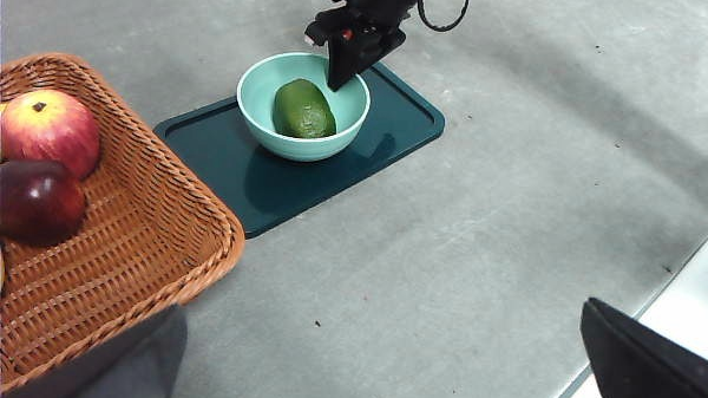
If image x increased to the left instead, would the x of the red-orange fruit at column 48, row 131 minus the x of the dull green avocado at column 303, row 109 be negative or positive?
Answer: positive
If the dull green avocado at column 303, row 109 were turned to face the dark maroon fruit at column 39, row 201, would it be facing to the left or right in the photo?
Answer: left
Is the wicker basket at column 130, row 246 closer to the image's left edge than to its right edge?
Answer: yes
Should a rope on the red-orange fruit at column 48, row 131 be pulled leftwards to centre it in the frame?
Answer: no
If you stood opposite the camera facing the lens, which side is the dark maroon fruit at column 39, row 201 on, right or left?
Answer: right
